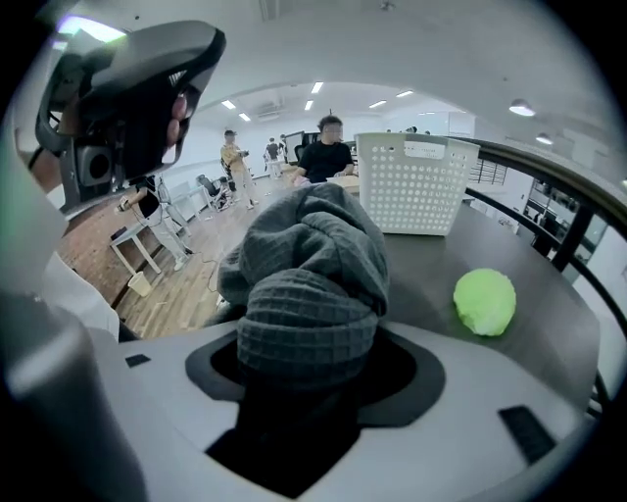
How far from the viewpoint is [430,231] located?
29.4 cm

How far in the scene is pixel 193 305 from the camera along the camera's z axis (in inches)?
41.73

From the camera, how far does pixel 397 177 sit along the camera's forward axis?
243mm

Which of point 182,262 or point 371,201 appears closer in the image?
point 371,201

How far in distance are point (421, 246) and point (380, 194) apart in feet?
0.477

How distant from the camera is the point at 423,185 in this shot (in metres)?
0.236

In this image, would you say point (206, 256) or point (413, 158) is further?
point (206, 256)

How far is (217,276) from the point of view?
1345 mm

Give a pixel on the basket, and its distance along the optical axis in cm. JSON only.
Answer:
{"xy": [416, 186], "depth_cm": 24.2}

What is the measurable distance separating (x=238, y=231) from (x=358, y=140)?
7.510ft

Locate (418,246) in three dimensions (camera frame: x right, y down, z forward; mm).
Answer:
(226, -1, 281)

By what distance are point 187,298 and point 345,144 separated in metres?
2.270

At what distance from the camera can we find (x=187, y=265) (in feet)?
5.133

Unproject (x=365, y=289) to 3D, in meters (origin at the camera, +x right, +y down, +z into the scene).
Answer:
(0.035, 0.029, 0.095)

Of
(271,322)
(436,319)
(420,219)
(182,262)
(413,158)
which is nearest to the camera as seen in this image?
(271,322)

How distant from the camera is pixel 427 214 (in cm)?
27.0

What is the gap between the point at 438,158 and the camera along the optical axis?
0.192 metres

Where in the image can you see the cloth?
(308, 266)

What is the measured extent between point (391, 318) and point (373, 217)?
0.212 m
